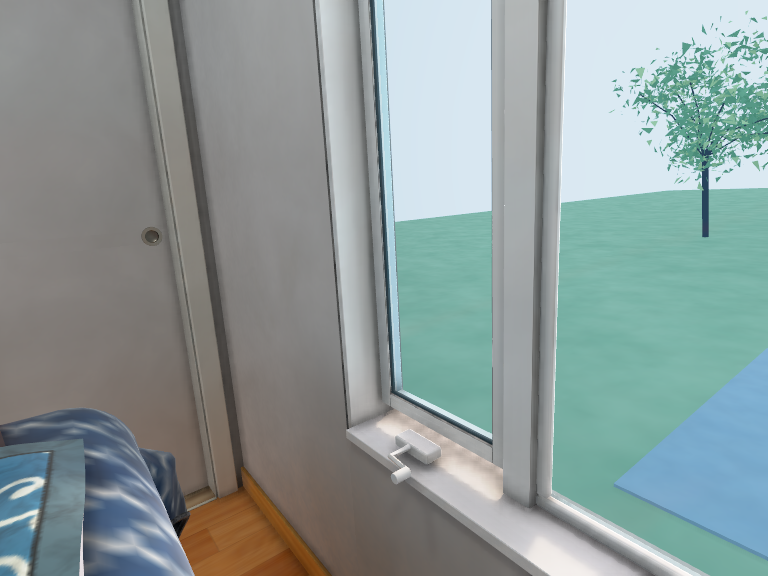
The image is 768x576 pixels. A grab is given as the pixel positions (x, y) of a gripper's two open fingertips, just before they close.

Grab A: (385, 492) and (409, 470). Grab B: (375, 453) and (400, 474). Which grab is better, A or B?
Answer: A

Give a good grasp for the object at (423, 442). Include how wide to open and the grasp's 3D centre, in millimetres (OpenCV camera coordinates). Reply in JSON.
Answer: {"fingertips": [[386, 445], [413, 463]], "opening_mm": 80, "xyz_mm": [28, 309, 831]}

